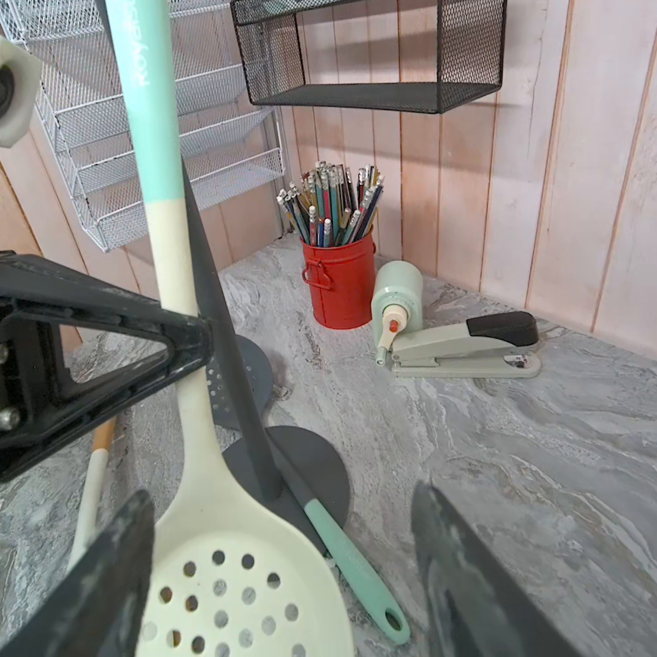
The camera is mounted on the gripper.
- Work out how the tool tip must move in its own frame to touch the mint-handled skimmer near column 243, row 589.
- Left: 1.7 cm, then down: 8.0 cm, then forward: 2.9 cm
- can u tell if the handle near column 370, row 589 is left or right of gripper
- Right
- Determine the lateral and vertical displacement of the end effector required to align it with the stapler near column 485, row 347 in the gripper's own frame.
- Right: 20.2 cm, then down: 17.9 cm
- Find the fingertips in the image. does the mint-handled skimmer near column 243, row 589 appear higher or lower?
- Lower
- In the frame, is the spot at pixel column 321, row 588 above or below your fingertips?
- Below
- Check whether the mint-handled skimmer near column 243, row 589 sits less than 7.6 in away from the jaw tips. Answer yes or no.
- Yes
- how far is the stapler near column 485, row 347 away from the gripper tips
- 40.6 cm
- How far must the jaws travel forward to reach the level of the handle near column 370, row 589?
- 11.9 cm
